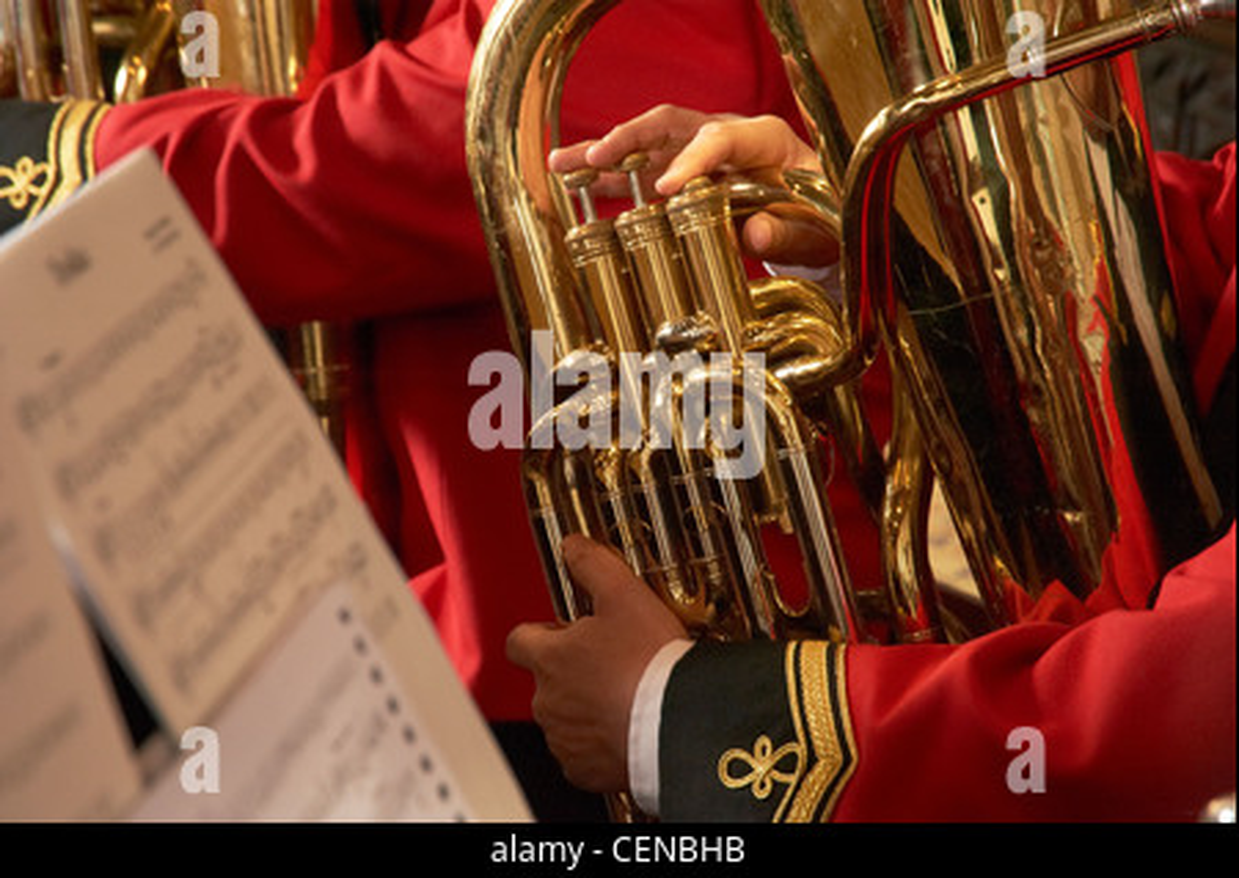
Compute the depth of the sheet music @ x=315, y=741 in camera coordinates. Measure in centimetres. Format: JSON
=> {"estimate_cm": 130.7}
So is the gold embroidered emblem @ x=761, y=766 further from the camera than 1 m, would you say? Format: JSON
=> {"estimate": true}
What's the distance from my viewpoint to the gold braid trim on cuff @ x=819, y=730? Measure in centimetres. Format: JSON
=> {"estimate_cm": 166.3}
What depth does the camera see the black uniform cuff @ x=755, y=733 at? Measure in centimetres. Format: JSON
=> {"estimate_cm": 167.5}
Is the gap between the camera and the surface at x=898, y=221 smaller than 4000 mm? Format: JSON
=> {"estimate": true}
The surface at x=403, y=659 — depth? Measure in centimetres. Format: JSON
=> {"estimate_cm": 137.4}
